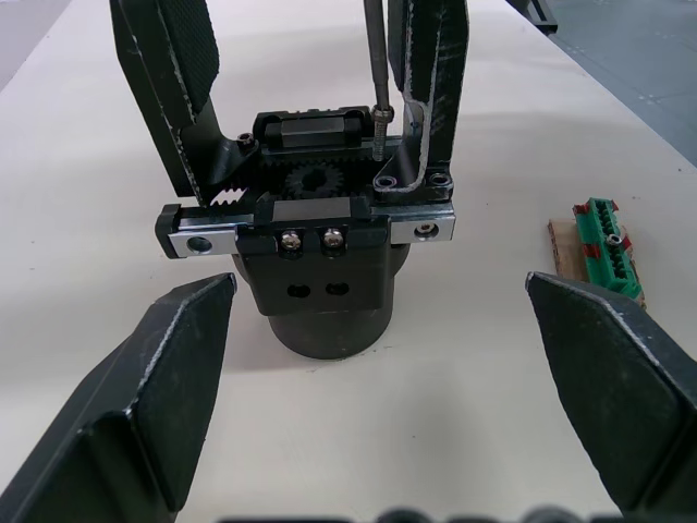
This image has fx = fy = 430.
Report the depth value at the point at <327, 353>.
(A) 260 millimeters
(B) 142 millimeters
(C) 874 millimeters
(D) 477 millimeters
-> B
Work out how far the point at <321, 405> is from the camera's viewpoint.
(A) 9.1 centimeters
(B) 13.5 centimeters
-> B
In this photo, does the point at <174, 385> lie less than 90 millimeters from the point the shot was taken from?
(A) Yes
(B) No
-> A
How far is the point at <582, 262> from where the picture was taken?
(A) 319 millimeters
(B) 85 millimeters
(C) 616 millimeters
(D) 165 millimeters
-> D
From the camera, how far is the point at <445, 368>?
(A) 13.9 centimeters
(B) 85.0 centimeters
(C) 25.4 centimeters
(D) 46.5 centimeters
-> A
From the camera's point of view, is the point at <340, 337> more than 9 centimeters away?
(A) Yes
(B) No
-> A
